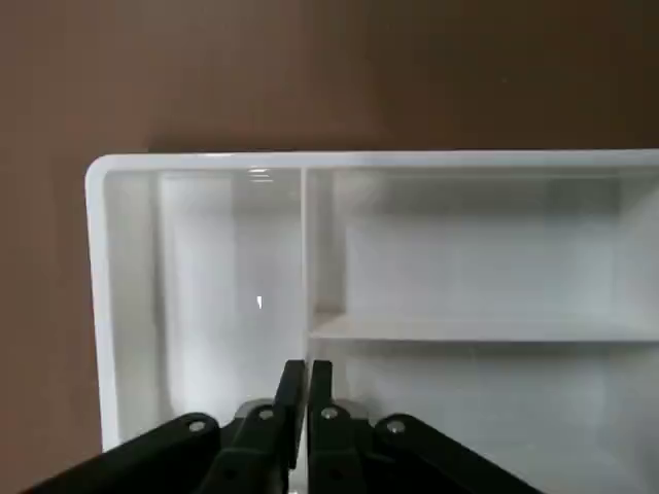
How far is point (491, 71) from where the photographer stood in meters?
0.178

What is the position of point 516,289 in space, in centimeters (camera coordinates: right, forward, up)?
(8.6, 18.6, -1.7)

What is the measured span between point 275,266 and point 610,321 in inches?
6.22

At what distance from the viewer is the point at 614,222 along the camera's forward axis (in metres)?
0.180

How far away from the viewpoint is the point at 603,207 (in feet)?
0.592

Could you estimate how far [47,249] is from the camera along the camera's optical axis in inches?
7.78

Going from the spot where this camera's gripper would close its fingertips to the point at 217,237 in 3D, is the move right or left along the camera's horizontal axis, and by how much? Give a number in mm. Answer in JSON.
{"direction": "left", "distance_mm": 46}

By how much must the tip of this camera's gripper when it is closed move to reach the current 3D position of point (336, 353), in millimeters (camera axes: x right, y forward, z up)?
(11, 38, 2)

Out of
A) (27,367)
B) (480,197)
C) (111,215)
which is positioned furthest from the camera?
(27,367)

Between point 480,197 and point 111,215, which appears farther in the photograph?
point 480,197

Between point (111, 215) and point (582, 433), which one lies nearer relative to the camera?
point (111, 215)

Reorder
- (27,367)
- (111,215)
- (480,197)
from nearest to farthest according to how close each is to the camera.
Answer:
(111,215) → (480,197) → (27,367)

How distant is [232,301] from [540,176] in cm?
15.5

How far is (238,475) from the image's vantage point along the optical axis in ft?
0.254

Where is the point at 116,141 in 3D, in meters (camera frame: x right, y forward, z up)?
(-0.103, 0.191, 0.054)

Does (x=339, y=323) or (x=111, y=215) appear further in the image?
(x=339, y=323)

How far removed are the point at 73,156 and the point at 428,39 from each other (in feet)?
0.580

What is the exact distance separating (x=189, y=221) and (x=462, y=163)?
0.126 m

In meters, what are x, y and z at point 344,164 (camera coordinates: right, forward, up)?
(0.005, 0.158, 0.035)

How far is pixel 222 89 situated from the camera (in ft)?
0.609

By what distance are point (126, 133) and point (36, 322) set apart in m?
0.107

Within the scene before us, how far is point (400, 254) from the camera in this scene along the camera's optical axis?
18.7 centimetres

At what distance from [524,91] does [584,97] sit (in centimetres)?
2.6

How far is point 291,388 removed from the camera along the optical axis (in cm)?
12.7

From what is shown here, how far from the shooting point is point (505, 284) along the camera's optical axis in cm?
18.6

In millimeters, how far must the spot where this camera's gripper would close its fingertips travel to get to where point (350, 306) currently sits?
46

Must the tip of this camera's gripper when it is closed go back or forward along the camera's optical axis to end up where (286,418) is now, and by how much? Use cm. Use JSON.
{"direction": "back", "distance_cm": 4.3}
